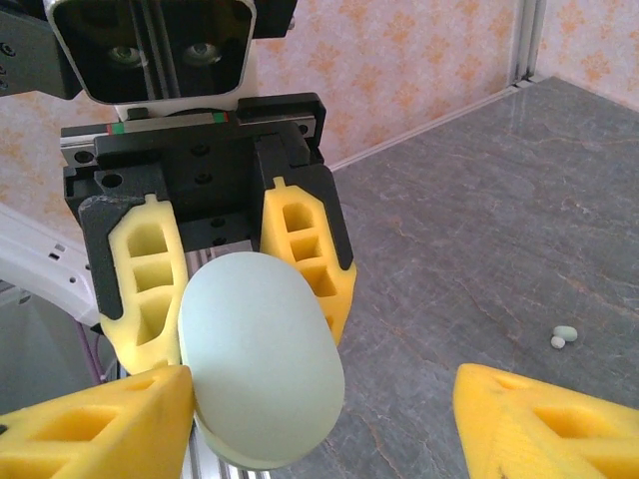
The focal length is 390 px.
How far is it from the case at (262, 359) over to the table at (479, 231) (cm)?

48.3 cm.

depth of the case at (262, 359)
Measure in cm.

10.1 cm.

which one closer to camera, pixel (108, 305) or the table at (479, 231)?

Pixel (108, 305).

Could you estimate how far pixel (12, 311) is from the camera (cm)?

64.0 cm.

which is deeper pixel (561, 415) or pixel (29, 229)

Pixel (29, 229).

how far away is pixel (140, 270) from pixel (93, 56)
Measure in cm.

6.3 cm.

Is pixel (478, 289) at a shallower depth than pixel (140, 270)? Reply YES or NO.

NO.

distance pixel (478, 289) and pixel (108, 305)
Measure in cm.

43.4 cm.

